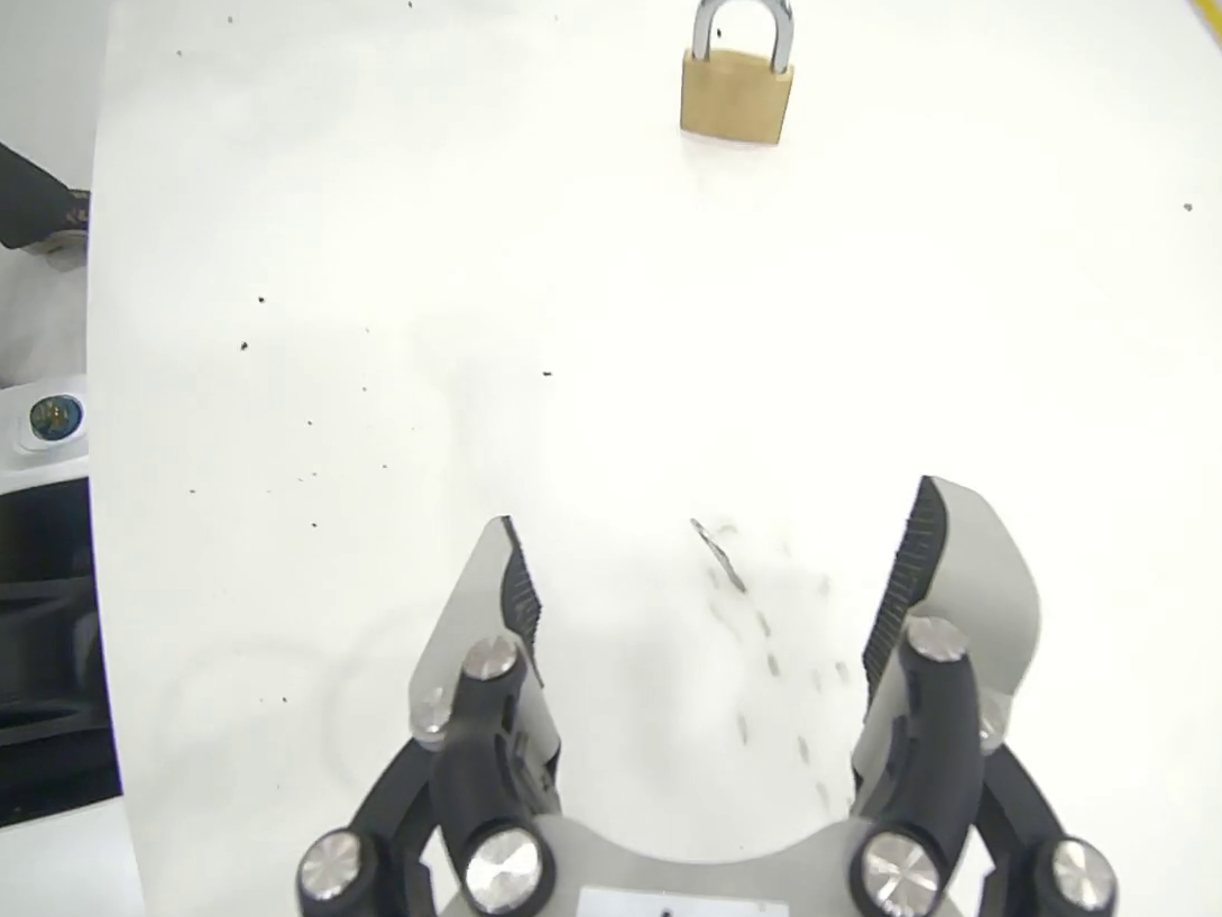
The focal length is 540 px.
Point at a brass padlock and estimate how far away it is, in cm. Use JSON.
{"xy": [733, 97], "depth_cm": 21.1}
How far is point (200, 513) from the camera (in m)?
0.187
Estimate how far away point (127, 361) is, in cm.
19.9
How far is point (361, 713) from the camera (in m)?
0.175
